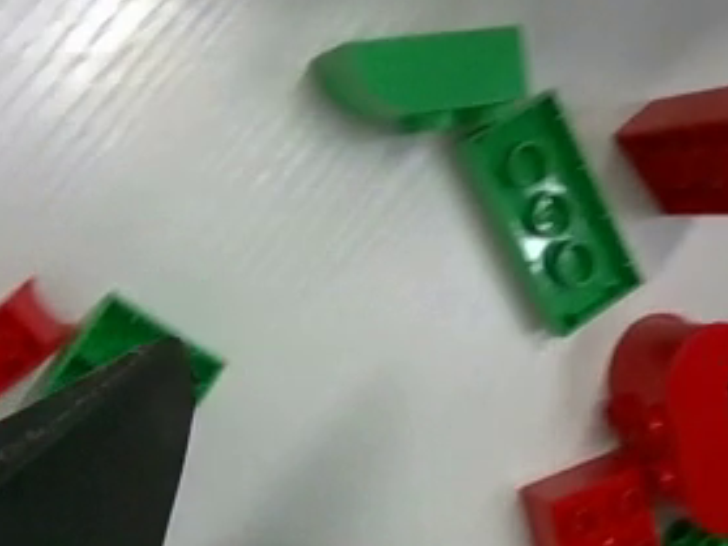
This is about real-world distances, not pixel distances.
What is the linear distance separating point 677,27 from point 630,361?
10.5 centimetres

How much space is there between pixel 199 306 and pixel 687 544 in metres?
0.158

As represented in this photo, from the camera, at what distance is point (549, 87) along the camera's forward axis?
0.296 m

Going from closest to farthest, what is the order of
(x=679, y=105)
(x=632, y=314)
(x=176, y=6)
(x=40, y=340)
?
(x=40, y=340)
(x=176, y=6)
(x=679, y=105)
(x=632, y=314)

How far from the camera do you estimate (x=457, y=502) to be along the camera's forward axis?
0.293 metres

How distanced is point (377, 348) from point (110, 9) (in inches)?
4.34

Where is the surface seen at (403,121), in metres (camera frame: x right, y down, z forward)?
(0.010, -0.039, 0.263)

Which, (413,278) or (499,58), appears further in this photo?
(413,278)

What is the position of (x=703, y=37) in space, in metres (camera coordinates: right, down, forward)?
(0.107, -0.074, 0.311)

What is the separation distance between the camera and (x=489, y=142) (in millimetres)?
281

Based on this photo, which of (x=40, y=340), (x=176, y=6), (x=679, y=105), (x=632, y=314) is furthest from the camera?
(x=632, y=314)

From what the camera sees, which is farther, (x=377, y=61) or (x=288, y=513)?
(x=288, y=513)

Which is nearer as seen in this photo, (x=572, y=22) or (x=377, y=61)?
(x=377, y=61)

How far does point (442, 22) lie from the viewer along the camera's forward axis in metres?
0.285

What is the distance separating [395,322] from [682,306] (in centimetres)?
9.6

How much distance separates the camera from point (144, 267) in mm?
264

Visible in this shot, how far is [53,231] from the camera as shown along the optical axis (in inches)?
10.12

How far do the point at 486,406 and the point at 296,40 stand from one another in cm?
11.5

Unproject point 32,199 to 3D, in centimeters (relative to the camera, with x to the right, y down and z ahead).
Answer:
(-7.8, -1.8, 25.5)

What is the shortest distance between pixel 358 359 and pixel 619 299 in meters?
0.077

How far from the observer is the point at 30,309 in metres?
0.246

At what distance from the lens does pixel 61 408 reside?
12.1 cm

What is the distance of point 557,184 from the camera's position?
0.289m
